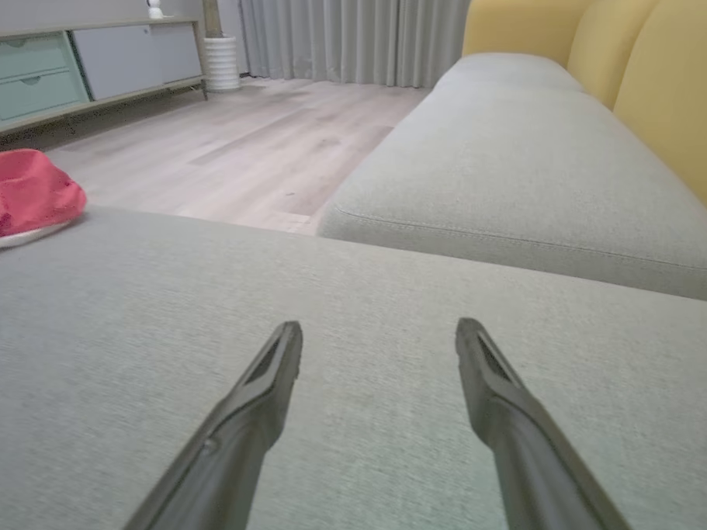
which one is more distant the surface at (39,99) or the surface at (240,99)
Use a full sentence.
Checking the surface at (39,99) against the surface at (240,99), the farther from the camera turns out to be the surface at (240,99).
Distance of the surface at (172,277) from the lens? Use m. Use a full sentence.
The camera is separated from the surface at (172,277) by 0.30m.
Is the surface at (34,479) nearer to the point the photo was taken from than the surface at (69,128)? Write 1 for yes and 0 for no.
1
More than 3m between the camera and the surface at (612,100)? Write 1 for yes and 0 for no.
0
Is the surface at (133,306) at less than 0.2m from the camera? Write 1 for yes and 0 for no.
0
